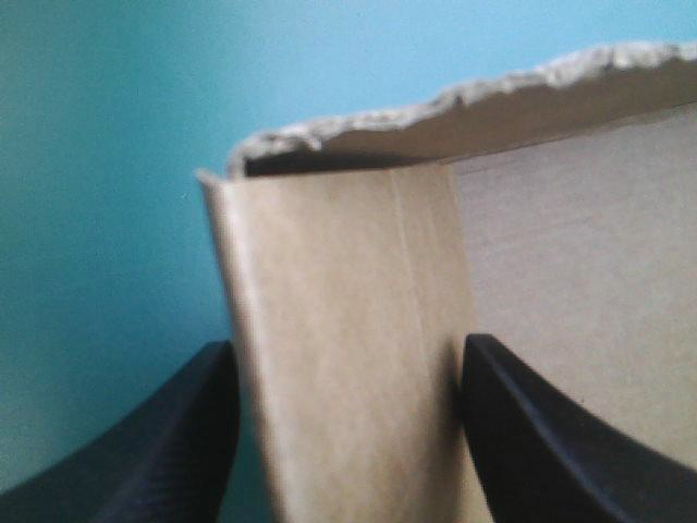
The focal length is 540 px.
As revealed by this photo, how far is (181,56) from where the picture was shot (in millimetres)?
280

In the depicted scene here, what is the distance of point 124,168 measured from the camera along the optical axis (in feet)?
0.859

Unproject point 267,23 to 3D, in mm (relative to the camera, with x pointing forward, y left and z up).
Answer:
(292, 42, 114)

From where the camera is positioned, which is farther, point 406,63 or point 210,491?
point 406,63

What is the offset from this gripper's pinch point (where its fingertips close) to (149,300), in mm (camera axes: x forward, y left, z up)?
(130, 92, 1)

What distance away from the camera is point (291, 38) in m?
0.293

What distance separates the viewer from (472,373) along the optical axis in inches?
4.29

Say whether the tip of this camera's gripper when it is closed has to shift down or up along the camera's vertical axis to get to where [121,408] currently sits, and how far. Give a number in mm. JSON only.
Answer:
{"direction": "down", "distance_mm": 45}

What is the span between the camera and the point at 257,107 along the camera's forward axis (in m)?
0.280

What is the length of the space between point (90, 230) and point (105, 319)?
4.2 centimetres

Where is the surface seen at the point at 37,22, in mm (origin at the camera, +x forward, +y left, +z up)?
(270, 153, 105)

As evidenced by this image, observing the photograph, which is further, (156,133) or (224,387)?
(156,133)

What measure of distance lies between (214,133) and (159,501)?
0.221 m

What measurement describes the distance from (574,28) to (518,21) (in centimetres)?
3.1

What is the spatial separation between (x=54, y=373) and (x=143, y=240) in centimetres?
6.8

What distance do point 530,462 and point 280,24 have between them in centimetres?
26.6

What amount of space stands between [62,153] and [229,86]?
86mm

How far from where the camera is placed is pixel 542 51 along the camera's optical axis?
311 millimetres

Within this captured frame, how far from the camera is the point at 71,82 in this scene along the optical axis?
0.266m

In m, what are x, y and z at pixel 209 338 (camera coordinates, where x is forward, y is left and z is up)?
(0.251, 0.063, -0.049)

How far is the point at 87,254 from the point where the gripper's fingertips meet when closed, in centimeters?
17.9

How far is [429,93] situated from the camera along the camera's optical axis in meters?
0.298

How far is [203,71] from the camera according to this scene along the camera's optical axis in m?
0.280

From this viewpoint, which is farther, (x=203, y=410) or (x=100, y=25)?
(x=100, y=25)

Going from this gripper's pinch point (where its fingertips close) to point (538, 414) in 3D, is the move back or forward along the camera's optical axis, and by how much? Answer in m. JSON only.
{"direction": "back", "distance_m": 0.037}
